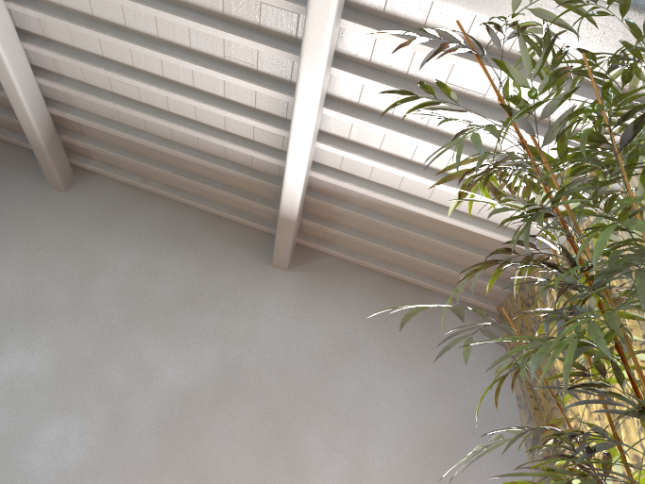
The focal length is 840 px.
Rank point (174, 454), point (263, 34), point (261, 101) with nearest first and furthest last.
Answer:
1. point (263, 34)
2. point (261, 101)
3. point (174, 454)

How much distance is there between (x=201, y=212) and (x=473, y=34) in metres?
3.67

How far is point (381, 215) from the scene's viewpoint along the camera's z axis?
5975 mm

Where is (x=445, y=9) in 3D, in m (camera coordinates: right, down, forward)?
(0.56, -1.06, 3.80)

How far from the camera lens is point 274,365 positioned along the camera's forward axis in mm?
6664

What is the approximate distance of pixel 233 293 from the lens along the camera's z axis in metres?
6.84

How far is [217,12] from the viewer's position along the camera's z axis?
4377mm

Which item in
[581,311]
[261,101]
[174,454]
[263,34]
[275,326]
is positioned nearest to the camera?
[581,311]

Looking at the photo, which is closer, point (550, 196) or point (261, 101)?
point (550, 196)

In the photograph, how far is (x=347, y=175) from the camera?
5.59m

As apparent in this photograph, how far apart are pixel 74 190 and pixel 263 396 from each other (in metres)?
2.37

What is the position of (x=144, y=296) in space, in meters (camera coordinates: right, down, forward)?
(-1.45, 0.44, 6.75)

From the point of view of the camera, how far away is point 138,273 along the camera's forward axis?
6.82 metres

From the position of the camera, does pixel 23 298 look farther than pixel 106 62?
Yes

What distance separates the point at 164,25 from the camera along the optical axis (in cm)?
465

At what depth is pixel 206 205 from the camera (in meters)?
6.79

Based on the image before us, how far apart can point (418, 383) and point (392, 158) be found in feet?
7.46

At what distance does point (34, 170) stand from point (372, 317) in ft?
10.3

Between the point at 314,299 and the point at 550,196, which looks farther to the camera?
the point at 314,299

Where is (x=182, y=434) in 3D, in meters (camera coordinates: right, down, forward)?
(-1.07, 1.46, 6.40)

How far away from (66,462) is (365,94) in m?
3.65

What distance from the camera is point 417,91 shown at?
14.4 feet

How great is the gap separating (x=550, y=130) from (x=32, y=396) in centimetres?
520
